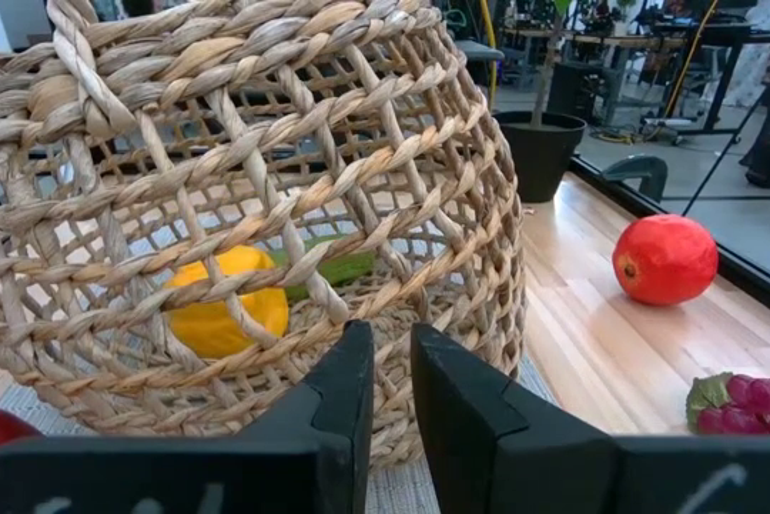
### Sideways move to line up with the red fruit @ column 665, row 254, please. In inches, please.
From here, 9.5 in to the right.

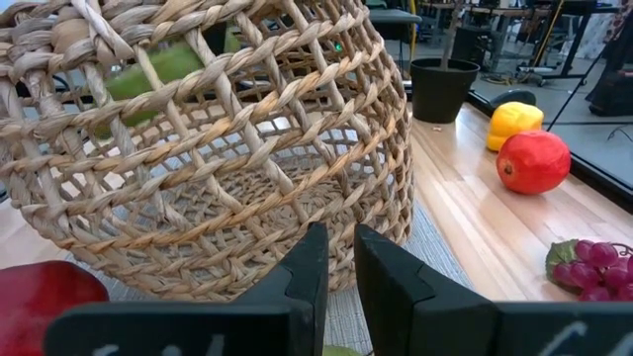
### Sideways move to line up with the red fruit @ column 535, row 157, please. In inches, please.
From here, 9.4 in to the right.

